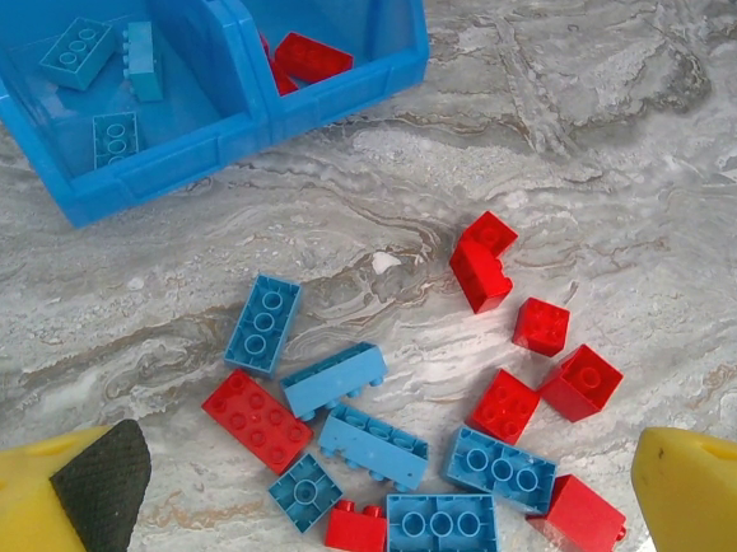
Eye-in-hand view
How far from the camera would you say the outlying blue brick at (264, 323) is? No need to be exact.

34 cm.

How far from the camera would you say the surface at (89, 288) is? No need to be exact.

35 cm.

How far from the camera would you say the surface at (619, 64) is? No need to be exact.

52 cm.

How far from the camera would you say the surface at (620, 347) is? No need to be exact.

37 cm.

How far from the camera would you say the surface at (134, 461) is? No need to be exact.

9 cm.

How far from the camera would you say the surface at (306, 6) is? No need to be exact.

51 cm.

